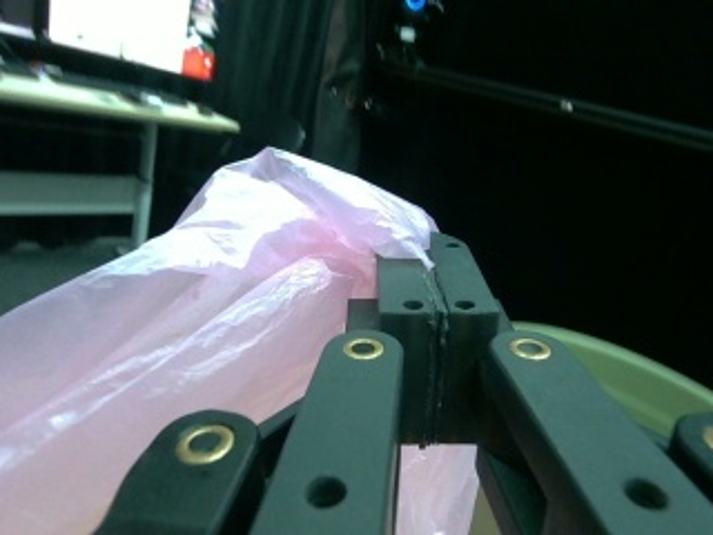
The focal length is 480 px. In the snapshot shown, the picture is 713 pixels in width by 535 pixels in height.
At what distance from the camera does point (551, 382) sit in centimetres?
6.6

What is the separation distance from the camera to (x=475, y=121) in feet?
4.166

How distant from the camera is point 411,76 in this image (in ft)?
4.539

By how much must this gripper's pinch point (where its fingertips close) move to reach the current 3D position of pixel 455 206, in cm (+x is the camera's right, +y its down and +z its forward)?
(26.5, -17.9, 123.3)

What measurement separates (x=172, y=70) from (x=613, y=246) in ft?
5.433

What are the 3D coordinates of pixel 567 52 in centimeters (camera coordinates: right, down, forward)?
(48.8, -49.8, 108.8)

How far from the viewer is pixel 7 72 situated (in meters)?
1.407

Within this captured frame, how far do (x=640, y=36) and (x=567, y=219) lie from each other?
0.409 metres

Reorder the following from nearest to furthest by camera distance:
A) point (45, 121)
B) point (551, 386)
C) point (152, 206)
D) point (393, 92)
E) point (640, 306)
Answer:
point (551, 386)
point (640, 306)
point (393, 92)
point (45, 121)
point (152, 206)

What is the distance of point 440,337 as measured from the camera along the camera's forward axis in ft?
0.280

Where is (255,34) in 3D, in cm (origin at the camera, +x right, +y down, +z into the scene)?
(-48.6, -112.5, 233.8)

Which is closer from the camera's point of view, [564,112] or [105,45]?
[564,112]

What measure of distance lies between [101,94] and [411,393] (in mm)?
1736

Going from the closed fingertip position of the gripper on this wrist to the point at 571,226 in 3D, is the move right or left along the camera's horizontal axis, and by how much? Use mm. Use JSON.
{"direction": "right", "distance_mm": 494}

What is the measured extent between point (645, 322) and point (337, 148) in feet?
3.328

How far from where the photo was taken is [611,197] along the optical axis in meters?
1.046

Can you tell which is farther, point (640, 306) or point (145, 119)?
point (145, 119)

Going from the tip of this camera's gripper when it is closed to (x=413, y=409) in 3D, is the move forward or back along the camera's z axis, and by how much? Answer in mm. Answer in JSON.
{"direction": "back", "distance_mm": 26}

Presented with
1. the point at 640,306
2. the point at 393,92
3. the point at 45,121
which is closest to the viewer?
the point at 640,306

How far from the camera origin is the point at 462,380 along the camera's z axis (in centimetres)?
8.6

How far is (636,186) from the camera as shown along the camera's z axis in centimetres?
100.7

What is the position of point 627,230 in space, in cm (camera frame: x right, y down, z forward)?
(59.6, -8.1, 103.1)

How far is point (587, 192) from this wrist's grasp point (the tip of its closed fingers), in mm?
1112

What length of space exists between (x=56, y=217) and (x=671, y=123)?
2.217 m

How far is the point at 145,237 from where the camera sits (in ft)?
7.556

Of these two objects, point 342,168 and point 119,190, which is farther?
point 119,190

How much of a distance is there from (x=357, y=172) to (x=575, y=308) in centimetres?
81.9
